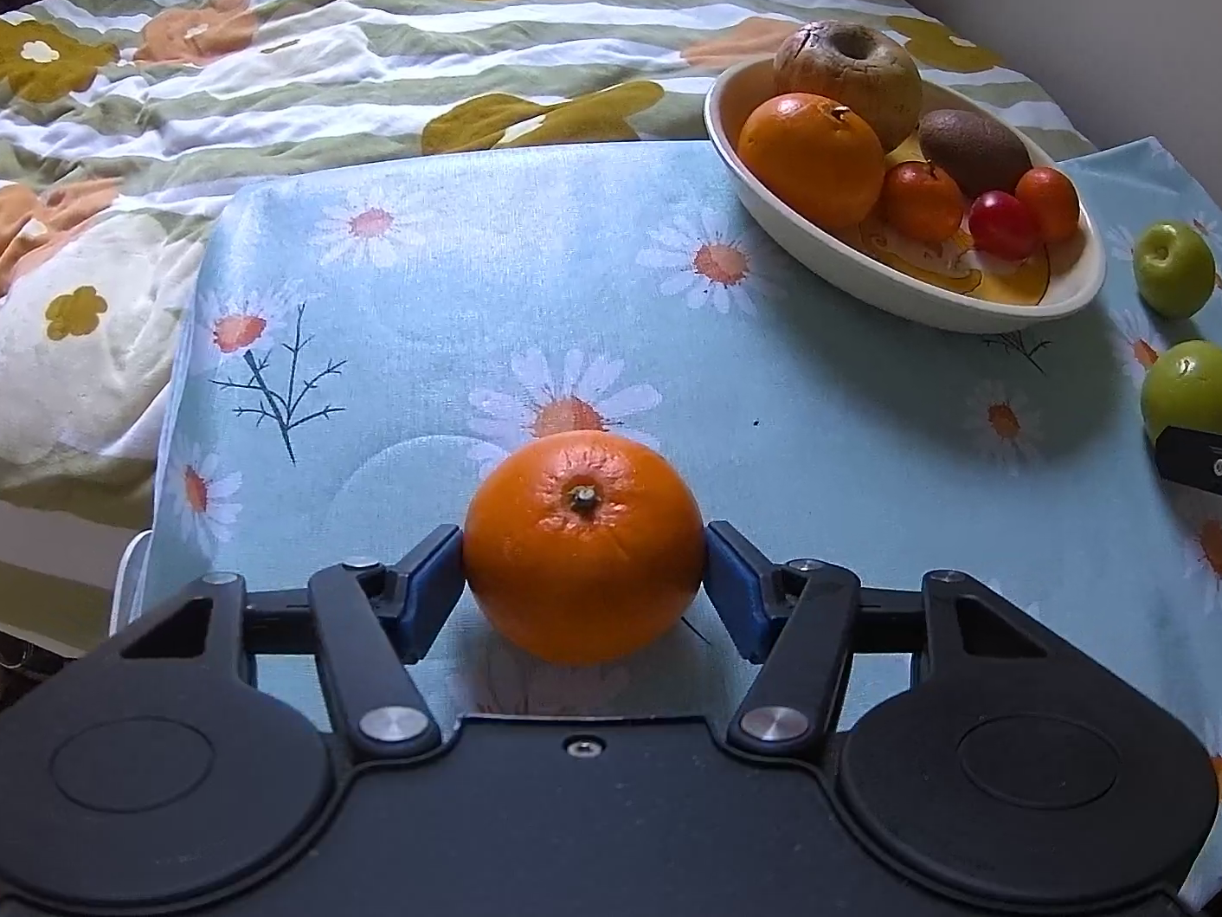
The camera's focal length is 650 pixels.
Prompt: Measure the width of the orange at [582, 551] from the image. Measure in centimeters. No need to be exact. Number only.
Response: 5

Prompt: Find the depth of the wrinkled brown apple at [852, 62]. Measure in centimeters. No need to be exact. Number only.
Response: 24

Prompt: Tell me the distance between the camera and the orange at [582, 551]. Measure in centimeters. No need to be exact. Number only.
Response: 12

